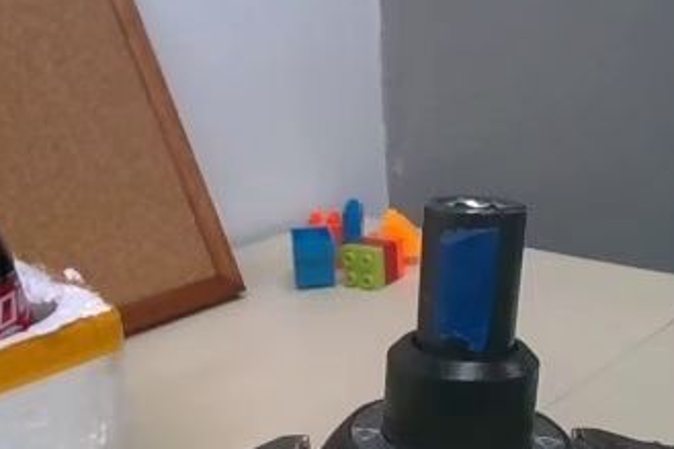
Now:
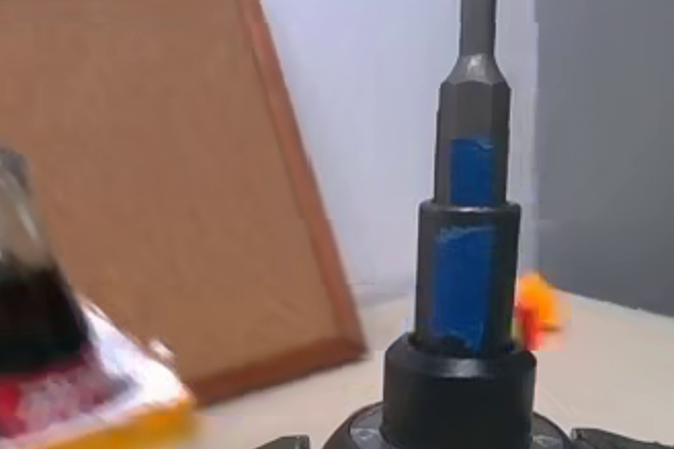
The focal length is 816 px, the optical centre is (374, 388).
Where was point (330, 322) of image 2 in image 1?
[207, 262]
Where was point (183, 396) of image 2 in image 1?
[112, 314]
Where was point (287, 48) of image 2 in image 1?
out of view
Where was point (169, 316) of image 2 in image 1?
[48, 260]
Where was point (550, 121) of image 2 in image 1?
[398, 66]
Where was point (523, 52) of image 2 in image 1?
out of view
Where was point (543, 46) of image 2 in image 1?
out of view
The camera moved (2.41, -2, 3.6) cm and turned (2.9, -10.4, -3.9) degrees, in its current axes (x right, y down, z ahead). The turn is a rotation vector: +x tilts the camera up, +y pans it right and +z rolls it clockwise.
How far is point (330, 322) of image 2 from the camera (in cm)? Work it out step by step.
Match in image 1: (207, 262)
Lens distortion: small
Without the rotation = (207, 262) rotated by (-2.9, 10.4, 3.9) degrees = (365, 300)
Parallax in x = 365 − 330 = 35 px
Pixels from centre = 365 − 374 = -9 px
Depth = (focal length × move right − pixels from centre × move ahead) / parallax = (816 × 2.41 − (-9) × 3.6) / 35 = (1966.56 − (-32.4)) / 35 = 1998.96 / 35 = 57.1 cm
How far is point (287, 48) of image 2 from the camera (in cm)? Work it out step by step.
Match in image 1: out of view, so can't triangulate
Estimated depth ≈ 63.3 cm
